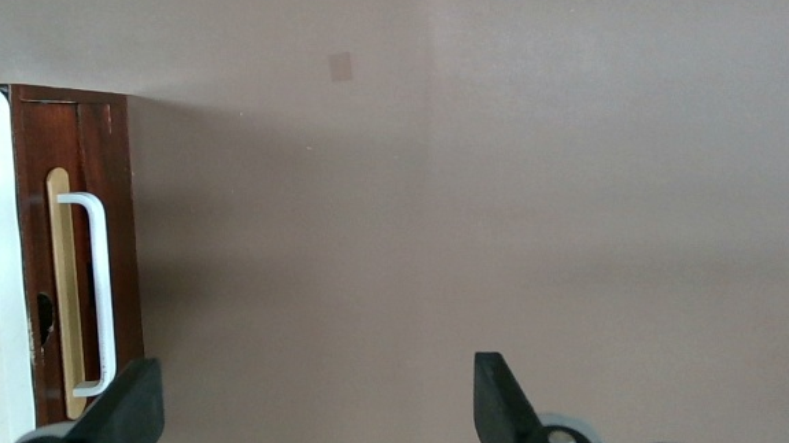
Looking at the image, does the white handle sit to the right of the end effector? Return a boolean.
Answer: False
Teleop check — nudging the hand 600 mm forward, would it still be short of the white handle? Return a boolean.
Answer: False
